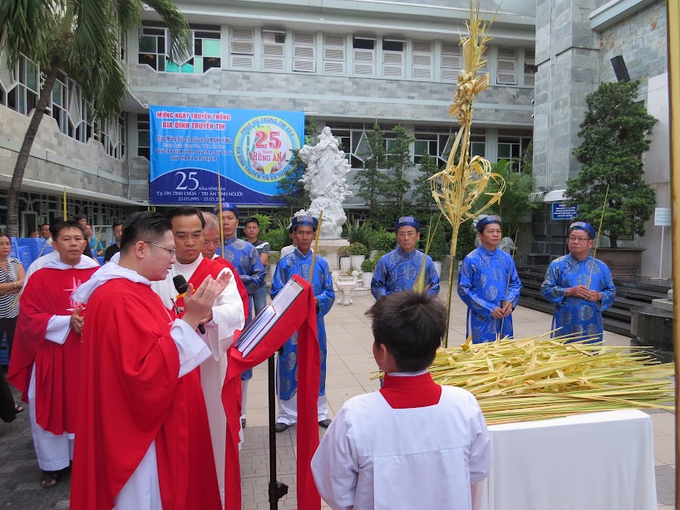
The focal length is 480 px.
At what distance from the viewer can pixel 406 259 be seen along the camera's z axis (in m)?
4.11

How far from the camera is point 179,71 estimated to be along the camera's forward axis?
17117 millimetres

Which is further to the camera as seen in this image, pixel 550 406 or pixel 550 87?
pixel 550 87

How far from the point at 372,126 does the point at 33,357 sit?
676 inches

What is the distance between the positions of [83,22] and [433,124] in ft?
47.3

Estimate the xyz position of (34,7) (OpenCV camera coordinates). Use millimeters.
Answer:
(-3184, -2579, 4980)

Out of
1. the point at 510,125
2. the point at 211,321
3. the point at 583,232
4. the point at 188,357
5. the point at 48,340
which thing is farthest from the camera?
the point at 510,125

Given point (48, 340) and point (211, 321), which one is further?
point (48, 340)

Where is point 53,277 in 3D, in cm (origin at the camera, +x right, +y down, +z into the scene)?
(-185, 14, 309)

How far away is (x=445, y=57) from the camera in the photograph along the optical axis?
61.4 ft

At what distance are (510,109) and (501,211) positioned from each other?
24.4ft

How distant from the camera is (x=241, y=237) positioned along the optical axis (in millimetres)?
18156

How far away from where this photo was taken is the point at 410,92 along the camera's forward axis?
1836cm

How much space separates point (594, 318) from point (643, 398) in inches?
83.8

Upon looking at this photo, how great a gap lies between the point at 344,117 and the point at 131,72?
7.70 m

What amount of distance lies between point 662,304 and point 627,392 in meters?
4.52

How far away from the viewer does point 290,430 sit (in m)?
3.75

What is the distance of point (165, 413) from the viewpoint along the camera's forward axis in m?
1.83

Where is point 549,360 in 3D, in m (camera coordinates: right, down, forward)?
(0.99, 0.49, 2.24)

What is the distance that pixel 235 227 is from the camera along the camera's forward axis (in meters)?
4.47

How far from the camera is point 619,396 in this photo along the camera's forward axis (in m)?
2.02

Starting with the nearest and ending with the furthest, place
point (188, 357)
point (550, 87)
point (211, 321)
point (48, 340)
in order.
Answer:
point (188, 357)
point (211, 321)
point (48, 340)
point (550, 87)

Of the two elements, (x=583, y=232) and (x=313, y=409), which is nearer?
(x=313, y=409)
